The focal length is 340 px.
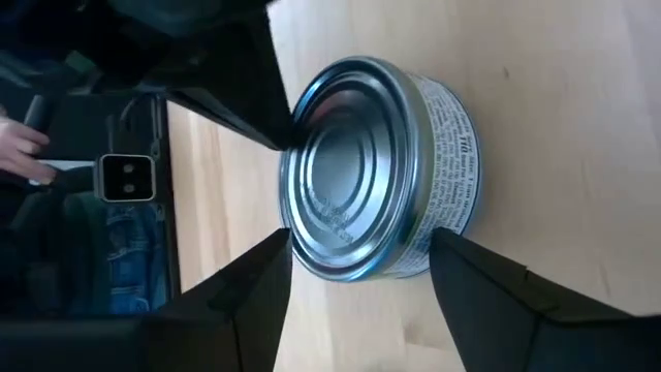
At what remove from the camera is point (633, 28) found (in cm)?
9.8

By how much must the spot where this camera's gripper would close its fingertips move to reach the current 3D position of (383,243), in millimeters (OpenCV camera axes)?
(6, 0, -4)

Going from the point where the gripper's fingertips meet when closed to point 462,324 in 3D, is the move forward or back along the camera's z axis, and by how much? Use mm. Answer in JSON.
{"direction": "back", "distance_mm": 23}

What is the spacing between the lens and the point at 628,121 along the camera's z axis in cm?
9.8

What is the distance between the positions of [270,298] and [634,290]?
0.347 feet

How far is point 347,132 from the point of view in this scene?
4.81 inches

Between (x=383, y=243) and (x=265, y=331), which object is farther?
(x=383, y=243)

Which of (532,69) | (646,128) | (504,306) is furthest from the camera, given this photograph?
(532,69)

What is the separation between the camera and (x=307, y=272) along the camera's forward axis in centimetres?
20.2

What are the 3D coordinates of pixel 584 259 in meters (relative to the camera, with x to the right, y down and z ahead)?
(0.081, 0.024, 0.106)

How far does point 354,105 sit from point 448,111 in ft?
0.11

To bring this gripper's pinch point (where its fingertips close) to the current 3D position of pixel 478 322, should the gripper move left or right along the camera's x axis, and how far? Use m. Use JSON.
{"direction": "right", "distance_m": 0.024}

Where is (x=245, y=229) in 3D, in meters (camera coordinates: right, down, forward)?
(-0.064, 0.034, 0.253)

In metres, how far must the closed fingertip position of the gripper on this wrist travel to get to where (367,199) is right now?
0.01

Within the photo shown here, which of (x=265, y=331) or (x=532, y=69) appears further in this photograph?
(x=532, y=69)

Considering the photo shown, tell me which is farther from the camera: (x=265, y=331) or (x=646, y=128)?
(x=646, y=128)

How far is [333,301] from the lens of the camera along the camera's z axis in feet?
0.61

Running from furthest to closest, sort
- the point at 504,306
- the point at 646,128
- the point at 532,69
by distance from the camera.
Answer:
the point at 532,69
the point at 646,128
the point at 504,306

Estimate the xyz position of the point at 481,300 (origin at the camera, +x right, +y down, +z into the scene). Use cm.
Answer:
(3.4, 2.6, 7.6)

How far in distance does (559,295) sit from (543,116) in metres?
0.07

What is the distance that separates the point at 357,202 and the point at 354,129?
0.03 metres

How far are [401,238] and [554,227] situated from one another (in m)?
0.05

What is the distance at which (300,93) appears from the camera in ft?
0.68

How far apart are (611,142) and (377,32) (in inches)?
4.28

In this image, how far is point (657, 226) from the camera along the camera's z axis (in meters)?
0.09

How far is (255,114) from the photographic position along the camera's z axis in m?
0.12

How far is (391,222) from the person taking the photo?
10.4 cm
